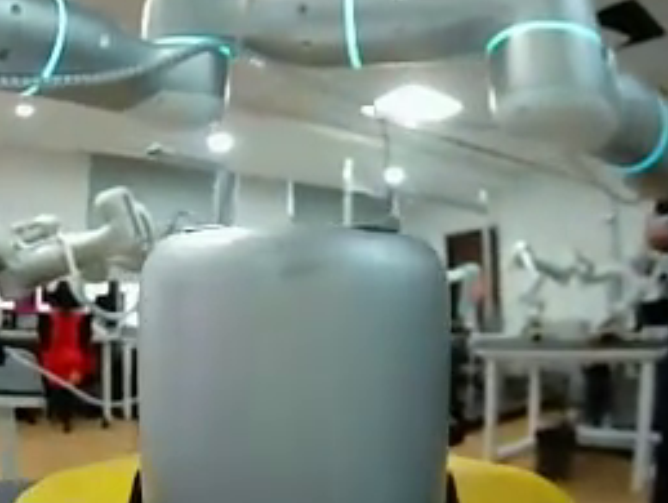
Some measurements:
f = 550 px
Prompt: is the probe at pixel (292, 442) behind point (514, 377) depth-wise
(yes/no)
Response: No.

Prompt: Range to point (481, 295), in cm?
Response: Roughly 545.2 cm.

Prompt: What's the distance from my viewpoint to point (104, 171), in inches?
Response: Roughly 176.1 in.

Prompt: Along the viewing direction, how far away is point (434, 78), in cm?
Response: Roughly 370.2 cm.

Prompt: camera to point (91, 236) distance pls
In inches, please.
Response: Roughly 51.9 in.

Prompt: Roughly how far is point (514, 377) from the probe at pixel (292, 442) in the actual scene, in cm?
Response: Roughly 463.1 cm.

